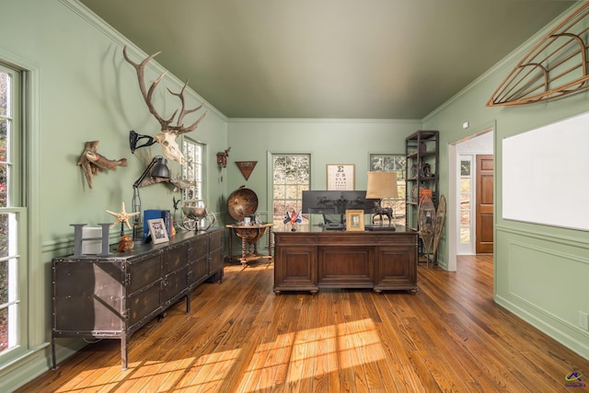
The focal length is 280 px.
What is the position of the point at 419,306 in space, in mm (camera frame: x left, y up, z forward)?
(-1418, -1245, 3172)

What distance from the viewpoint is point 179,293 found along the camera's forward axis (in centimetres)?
276

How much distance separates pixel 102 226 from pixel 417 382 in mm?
2464

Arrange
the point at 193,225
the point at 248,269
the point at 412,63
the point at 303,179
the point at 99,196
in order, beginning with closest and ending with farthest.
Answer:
the point at 99,196 < the point at 412,63 < the point at 193,225 < the point at 248,269 < the point at 303,179

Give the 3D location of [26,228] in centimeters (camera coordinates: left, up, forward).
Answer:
(182, -22, 189)

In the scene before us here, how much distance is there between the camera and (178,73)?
139 inches

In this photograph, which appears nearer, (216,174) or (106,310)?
(106,310)

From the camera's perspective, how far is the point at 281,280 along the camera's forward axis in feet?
11.6

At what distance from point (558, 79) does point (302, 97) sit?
9.78ft

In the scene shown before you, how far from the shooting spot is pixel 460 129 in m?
4.19

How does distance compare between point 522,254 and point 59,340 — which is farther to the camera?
point 522,254

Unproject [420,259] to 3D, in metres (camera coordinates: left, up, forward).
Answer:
(-2.36, -1.17, 5.23)

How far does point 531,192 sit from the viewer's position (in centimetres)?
277

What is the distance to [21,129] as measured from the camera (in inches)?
74.0

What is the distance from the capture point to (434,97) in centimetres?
438

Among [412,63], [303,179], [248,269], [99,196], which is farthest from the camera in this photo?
[303,179]

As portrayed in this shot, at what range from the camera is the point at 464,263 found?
17.1ft

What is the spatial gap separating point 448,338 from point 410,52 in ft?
9.28

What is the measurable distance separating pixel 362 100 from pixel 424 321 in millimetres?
3331

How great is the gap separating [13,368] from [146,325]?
1006 millimetres

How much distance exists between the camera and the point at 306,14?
7.66ft

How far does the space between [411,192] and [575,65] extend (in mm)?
3543

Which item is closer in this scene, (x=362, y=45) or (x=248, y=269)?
(x=362, y=45)
